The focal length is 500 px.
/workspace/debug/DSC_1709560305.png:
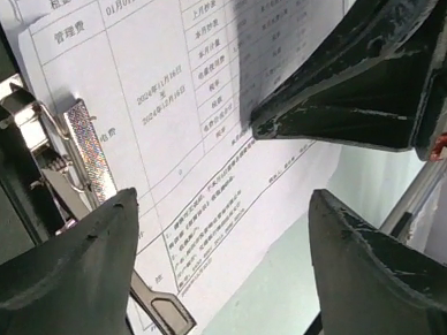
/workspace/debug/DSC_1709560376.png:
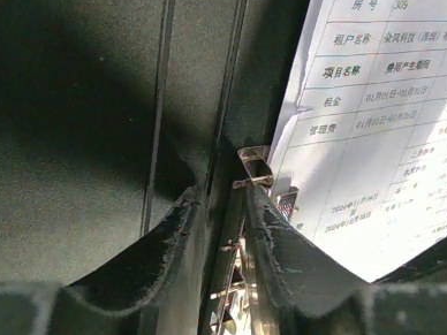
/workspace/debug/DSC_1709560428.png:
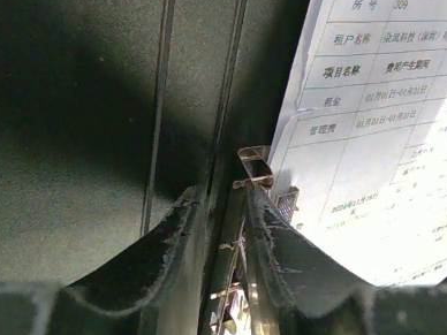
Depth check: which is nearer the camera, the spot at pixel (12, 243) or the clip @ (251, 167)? That's the spot at pixel (12, 243).
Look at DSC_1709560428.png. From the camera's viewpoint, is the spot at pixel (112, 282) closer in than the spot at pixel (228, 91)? Yes
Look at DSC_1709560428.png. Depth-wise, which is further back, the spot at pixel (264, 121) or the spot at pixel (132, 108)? The spot at pixel (264, 121), it's more distant.
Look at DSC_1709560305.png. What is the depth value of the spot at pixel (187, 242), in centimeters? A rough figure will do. 25 cm.
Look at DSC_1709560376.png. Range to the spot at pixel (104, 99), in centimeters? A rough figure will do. Roughly 12 cm from the viewpoint.
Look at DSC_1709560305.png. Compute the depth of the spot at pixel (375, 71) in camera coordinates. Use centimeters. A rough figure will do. 22 cm or so.
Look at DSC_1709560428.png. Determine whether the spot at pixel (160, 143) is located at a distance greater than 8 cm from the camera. Yes
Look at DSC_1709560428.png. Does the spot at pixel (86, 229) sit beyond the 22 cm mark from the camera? No
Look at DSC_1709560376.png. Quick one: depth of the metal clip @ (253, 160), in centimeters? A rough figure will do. Estimated at 15 cm.
